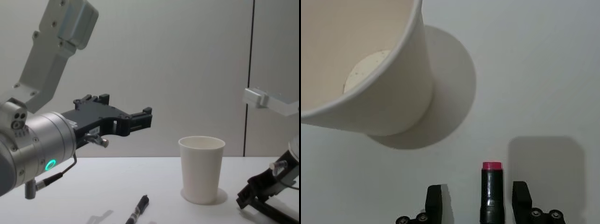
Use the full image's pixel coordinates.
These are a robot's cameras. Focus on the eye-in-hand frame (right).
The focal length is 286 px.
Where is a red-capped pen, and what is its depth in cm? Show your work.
Position in the image: (489, 206)
Edges: (481, 207), (504, 207)
Span in pixels = 504 - 481 = 23 px
Real span: about 1.5 cm
Distance = focal length * real span / span in pixels = 286 * 1.5 / 23 = 18.7 cm
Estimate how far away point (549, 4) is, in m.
0.223
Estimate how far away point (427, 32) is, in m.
0.217
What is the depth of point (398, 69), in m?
0.100
